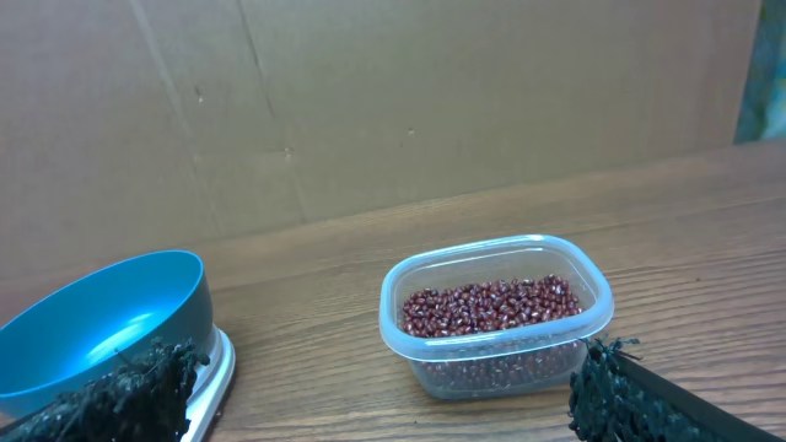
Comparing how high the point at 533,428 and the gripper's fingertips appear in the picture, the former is lower.
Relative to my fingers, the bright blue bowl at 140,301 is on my left.
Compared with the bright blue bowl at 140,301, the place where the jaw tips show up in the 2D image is lower.
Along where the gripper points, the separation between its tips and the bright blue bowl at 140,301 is 25cm.
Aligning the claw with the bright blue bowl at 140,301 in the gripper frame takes 25cm left and 17cm down.
